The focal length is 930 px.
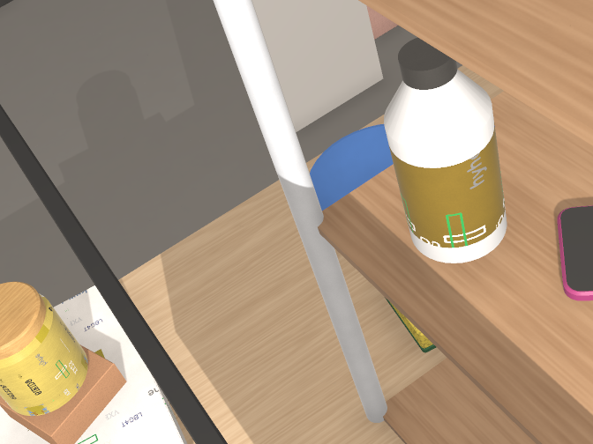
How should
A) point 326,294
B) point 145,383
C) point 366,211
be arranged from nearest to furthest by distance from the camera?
point 366,211
point 326,294
point 145,383

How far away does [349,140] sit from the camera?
1013 millimetres

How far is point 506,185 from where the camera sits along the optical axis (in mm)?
611

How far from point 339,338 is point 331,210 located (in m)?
0.133

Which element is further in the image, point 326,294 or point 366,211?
point 326,294

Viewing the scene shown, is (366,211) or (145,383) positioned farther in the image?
(145,383)

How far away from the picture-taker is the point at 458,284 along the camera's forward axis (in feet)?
1.856

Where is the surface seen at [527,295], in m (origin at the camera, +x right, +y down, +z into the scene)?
(0.135, 0.043, 0.549)

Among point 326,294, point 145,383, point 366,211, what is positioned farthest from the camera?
point 145,383

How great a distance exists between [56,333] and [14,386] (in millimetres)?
56

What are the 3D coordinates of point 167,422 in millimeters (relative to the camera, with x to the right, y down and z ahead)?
(-115, 178, 822)

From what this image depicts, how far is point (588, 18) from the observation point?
316mm

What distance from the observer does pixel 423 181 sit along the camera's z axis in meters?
0.530

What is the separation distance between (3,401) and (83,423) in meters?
0.079

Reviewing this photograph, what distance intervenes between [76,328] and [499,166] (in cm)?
52.5

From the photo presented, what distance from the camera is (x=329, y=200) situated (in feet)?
3.228

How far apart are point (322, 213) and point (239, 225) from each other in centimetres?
39.1

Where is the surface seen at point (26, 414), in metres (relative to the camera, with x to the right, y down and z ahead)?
(-0.238, 0.171, 0.814)

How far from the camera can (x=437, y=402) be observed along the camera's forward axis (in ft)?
2.621

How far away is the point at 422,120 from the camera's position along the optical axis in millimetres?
506

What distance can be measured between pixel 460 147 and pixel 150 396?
45.0 centimetres

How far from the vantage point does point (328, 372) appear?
33.65 inches
